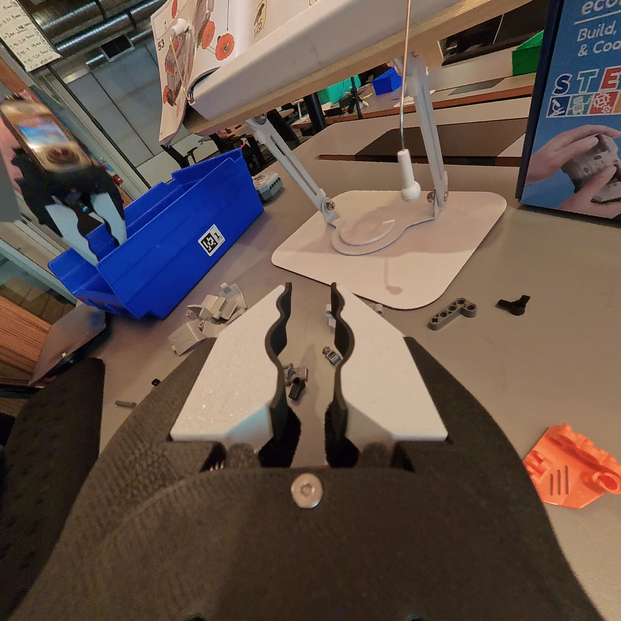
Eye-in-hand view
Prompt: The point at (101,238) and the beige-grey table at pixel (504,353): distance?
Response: 23.2 inches

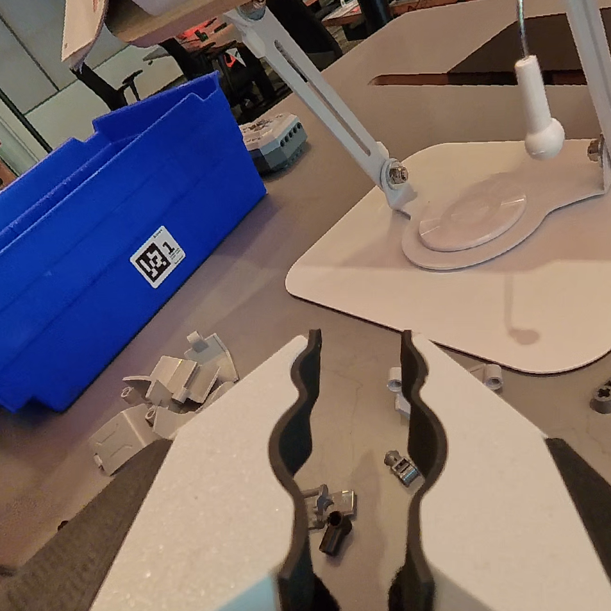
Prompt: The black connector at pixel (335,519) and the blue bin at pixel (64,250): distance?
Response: 10.5 inches

